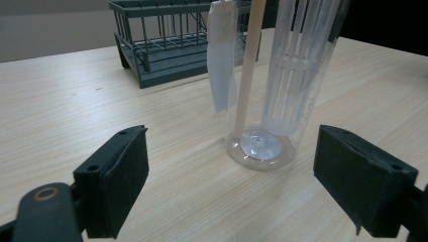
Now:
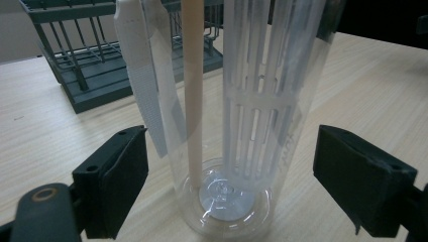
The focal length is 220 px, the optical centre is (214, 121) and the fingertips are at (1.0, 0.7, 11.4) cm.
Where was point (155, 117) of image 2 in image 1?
[222, 81]
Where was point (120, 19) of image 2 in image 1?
[213, 13]
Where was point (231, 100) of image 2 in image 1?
[277, 66]
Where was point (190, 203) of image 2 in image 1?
[234, 148]
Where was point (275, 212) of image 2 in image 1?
[296, 158]
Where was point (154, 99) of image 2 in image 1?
[223, 68]
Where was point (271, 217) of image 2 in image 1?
[293, 160]
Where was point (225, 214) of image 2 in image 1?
[260, 156]
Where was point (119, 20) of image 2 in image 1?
[212, 14]
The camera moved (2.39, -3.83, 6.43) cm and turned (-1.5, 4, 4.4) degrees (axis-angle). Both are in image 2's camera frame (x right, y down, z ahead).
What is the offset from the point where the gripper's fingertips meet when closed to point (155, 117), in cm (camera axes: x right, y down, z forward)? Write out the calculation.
In image 1: (222, 81)
Lens distortion: small
With the camera's turn undone = (222, 81) rotated by (1.5, -4, -4.4) degrees = (203, 75)
Disparity in x = 203 - 155 = 48 px
Pixels from centre = 203 - 214 = -11 px
Depth = (focal length * move right - pixels from centre * move ahead) / disparity = (220 * 2.39 - (-11) * 6.43) / 48 = (525.8 - (-70.73)) / 48 = 596.53 / 48 = 12.4 cm
Right of the camera = (x - centre x) * depth / focal length = (155 - 214) * 12.4 / 220 = -3.3 cm
Down from the camera = (y - centre y) * depth / focal length = (117 - 121) * 12.4 / 220 = -0.2 cm
From the fingertips = (right, down, depth) - fingertips = (-3.3, -0.2, 12.4) - (1.0, 0.7, 11.4) = (-4.3, -0.9, 1.0) cm
Between the fingers? maybe
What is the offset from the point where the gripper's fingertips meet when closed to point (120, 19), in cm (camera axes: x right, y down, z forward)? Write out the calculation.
In image 1: (213, 13)
Lens distortion: small
With the camera's turn undone = (213, 13) rotated by (1.5, -4, -4.4) degrees = (189, 6)
Disparity in x = 189 - 120 = 69 px
Pixels from centre = 189 - 214 = -25 px
Depth = (focal length * move right - pixels from centre * move ahead) / disparity = (220 * 2.39 - (-25) * 6.43) / 69 = (525.8 - (-160.75)) / 69 = 686.55 / 69 = 9.9 cm
Right of the camera = (x - centre x) * depth / focal length = (120 - 214) * 9.9 / 220 = -4.2 cm
Down from the camera = (y - centre y) * depth / focal length = (19 - 121) * 9.9 / 220 = -4.6 cm
From the fingertips = (right, down, depth) - fingertips = (-4.2, -4.6, 9.9) - (1.0, 0.7, 11.4) = (-5.2, -5.3, -1.5) cm
Between the fingers? no
